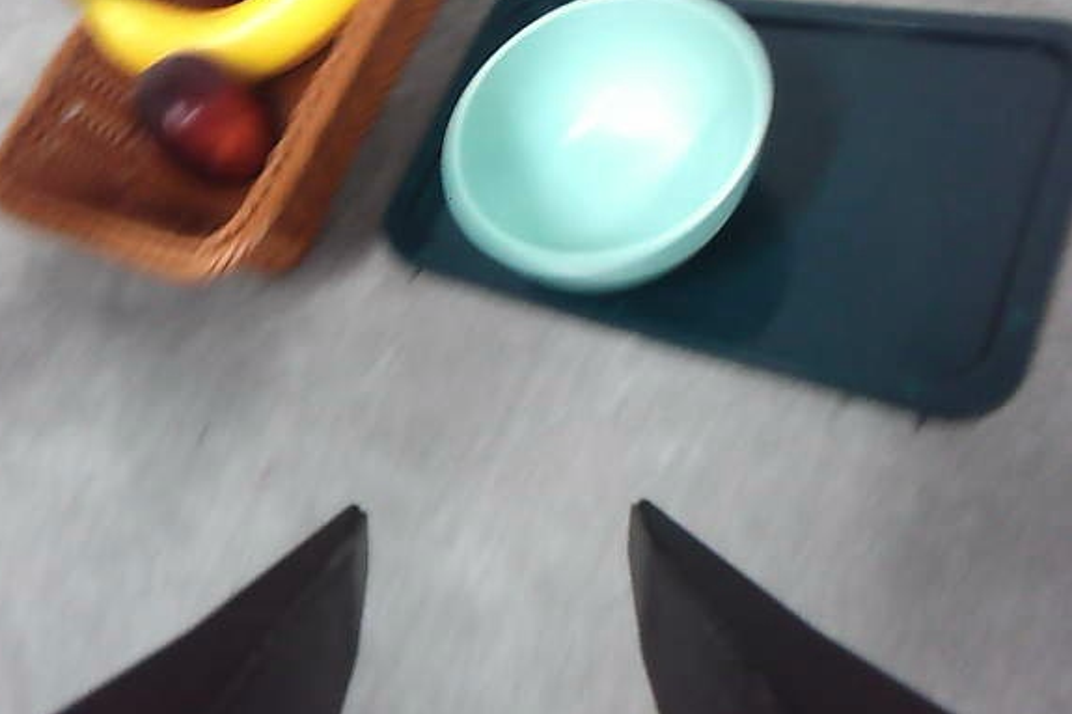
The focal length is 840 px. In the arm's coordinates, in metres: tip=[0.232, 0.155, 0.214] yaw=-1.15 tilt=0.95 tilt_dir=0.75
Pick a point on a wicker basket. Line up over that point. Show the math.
Wicker basket: pixel (79, 172)
Where the gripper would land: (731, 684)
Error right in the image ≈ -0.301 m
Error up in the image ≈ 0.260 m
Image right, in the arm's axes = (cos(yaw), sin(yaw)) = (cos(-1.15), sin(-1.15)) = (0.408, -0.913)
Image up, in the arm's axes = (-sin(yaw), cos(yaw)) = (0.913, 0.408)
Move = error right × image right + error up × image up = -0.301 × (0.408, -0.913) + 0.260 × (0.913, 0.408) = (0.115, 0.381) m
Target = tip + move = (0.232, 0.155) + (0.115, 0.381) = (0.347, 0.536) m
Length of the move = √(0.115² + 0.381²) = 0.398 m
Already lined up (within 0.02 m)? 0.398 ≥ 0.02, so no
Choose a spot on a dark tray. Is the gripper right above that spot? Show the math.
Dark tray: pixel (879, 267)
Where the gripper would land: (731, 684)
Error right in the image ≈ 0.073 m
Error up in the image ≈ 0.138 m
Image right, in the arm's axes = (cos(yaw), sin(yaw)) = (cos(-1.15), sin(-1.15)) = (0.408, -0.913)
Image up, in the arm's axes = (-sin(yaw), cos(yaw)) = (0.913, 0.408)
Move = error right × image right + error up × image up = 0.073 × (0.408, -0.913) + 0.138 × (0.913, 0.408) = (0.156, -0.010) m
Target = tip + move = (0.232, 0.155) + (0.156, -0.010) = (0.388, 0.145) m
Length of the move = √(0.156² + (-0.010)²) = 0.156 m
Lined up (within 0.02 m)? 0.156 ≥ 0.02, so no
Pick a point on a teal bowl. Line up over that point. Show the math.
Teal bowl: pixel (604, 137)
Where the gripper would land: (731, 684)
Error right in the image ≈ -0.021 m
Error up in the image ≈ 0.218 m
Image right, in the arm's axes = (cos(yaw), sin(yaw)) = (cos(-1.15), sin(-1.15)) = (0.408, -0.913)
Image up, in the arm's axes = (-sin(yaw), cos(yaw)) = (0.913, 0.408)
Move = error right × image right + error up × image up = -0.021 × (0.408, -0.913) + 0.218 × (0.913, 0.408) = (0.190, 0.108) m
Target = tip + move = (0.232, 0.155) + (0.190, 0.108) = (0.422, 0.263) m
Length of the move = √(0.190² + 0.108²) = 0.219 m
Already lined up (within 0.02 m)? 0.219 ≥ 0.02, so no
